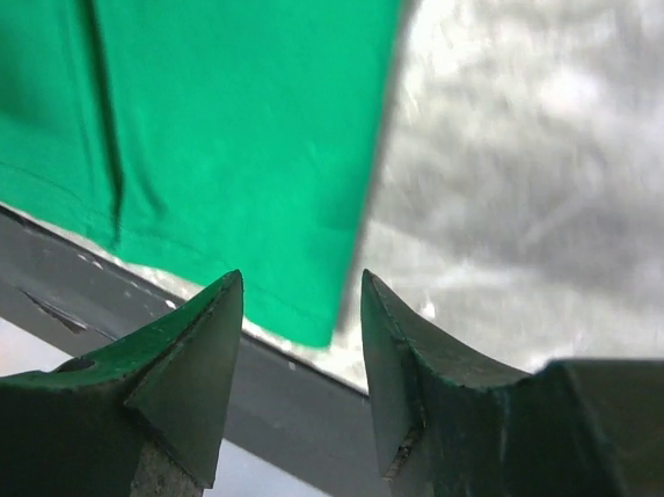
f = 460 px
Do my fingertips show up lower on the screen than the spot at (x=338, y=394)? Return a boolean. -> false
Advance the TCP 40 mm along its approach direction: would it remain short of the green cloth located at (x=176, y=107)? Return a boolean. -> true
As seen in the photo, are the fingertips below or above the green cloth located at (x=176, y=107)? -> below
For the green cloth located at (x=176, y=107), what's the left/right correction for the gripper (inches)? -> left: 2.0
